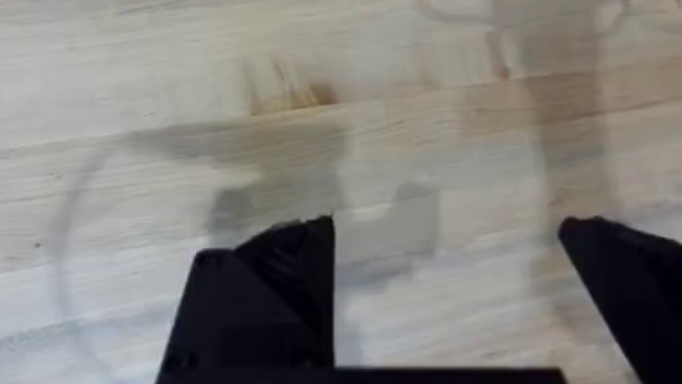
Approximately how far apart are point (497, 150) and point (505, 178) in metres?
0.03

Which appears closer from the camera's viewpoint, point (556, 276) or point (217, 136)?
point (217, 136)

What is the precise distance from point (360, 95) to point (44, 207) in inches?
10.49

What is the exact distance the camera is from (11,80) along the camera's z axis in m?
0.37

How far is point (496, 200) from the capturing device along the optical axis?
0.46 metres

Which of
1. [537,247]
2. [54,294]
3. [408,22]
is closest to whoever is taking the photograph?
[54,294]

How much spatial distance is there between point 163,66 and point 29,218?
155mm

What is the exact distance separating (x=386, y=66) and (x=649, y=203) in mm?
299

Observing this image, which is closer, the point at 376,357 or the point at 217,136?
the point at 217,136

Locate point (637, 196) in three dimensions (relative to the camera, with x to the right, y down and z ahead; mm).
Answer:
(291, 5, 495)

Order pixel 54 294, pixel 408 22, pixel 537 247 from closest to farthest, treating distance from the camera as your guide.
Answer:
pixel 54 294
pixel 408 22
pixel 537 247

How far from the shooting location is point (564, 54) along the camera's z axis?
471 mm

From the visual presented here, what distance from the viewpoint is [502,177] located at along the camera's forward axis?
18.21 inches

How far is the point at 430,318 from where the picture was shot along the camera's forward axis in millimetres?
452

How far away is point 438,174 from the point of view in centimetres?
44.9

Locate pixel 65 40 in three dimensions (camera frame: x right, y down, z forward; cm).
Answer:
(-21.1, -11.6, 37.9)

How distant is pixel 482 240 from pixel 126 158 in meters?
0.31

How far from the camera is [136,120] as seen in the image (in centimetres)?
39.2

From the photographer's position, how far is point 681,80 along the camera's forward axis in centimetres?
50.0

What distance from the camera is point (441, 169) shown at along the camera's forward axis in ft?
1.47

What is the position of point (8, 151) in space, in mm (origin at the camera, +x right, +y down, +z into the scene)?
(-250, -30, 373)

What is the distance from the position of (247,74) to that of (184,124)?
0.07m

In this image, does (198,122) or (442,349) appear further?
(442,349)
